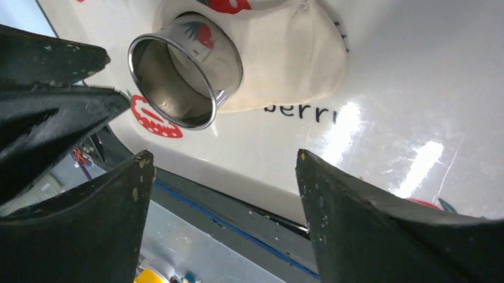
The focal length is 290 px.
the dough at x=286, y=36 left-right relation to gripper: Right
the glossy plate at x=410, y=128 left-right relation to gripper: Right
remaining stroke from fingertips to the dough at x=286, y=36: 38 mm
